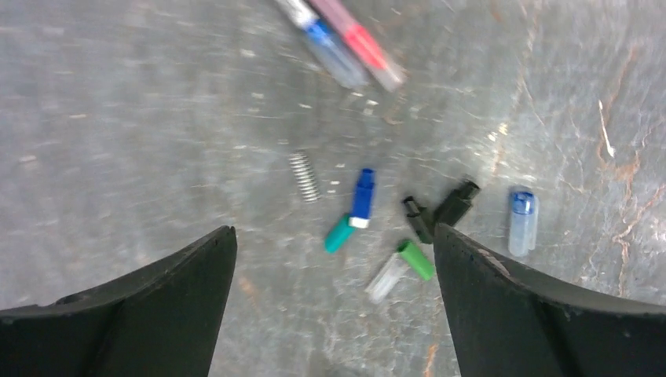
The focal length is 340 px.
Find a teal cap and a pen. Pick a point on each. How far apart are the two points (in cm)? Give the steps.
Teal cap: pixel (343, 229), depth ≈ 24.1 cm
Pen: pixel (329, 50), depth ≈ 19.4 cm
Gap in the image plane ≈ 10.8 cm
Depth gap = 24.1 - 19.4 = 4.7 cm
Total distance = sqrt(gap in the image plane^2 + depth gap^2) = sqrt(10.8^2 + 4.7^2) = 11.8 cm
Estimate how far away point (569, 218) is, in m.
0.213
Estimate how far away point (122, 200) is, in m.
0.288
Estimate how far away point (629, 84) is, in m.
0.176
